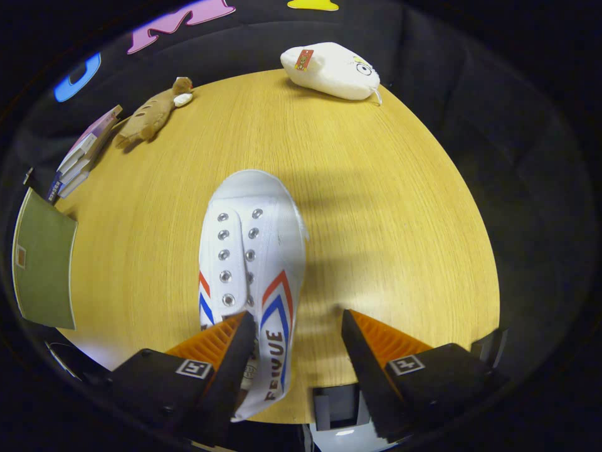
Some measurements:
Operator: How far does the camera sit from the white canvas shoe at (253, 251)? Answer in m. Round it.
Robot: The range from the camera to the white canvas shoe at (253, 251) is 0.14 m.
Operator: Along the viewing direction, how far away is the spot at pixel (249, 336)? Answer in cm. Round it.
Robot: The estimated depth of the spot at pixel (249, 336) from the camera is 11 cm.
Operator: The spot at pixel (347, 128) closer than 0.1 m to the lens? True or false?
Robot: False.
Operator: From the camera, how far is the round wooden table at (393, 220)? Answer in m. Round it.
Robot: Looking through the camera, the round wooden table at (393, 220) is about 0.19 m away.
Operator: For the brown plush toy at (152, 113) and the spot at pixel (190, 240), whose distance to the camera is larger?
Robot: In terms of distance to the camera, between the brown plush toy at (152, 113) and the spot at pixel (190, 240) the larger belongs to the brown plush toy at (152, 113).
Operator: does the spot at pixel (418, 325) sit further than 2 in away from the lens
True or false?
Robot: True.
